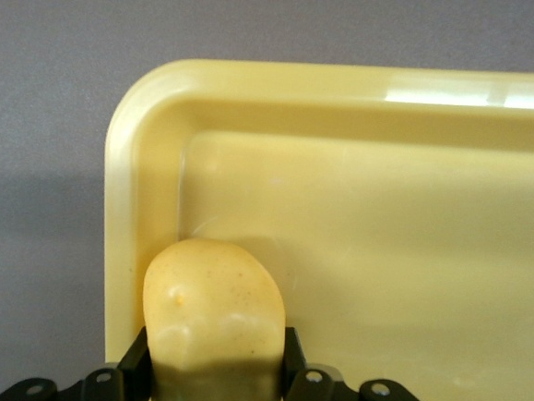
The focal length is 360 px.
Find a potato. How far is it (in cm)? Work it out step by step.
Position in the image: (215, 316)
Opposite edges: (148, 340), (283, 340)
Size in the image = 283 - 148 = 135 px
Real size ≈ 4.9 cm
Depth = focal length · real size / size in the image = 360 · 4.9 / 135 = 13.1 cm
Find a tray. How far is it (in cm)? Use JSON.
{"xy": [377, 185], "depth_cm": 16.8}
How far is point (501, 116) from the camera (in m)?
0.141
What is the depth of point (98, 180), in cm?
19.0
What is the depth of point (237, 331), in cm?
12.1
